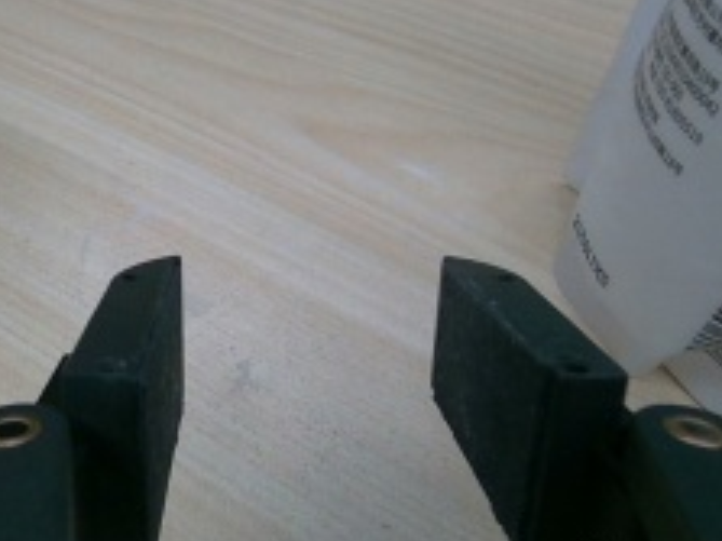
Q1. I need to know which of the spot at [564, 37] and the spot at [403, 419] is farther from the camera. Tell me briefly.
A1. The spot at [564, 37], I'd say.

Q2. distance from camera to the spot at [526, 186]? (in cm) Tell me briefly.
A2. Depth: 20.7 cm.

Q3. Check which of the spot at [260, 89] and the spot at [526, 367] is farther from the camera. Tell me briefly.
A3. The spot at [260, 89] is more distant.

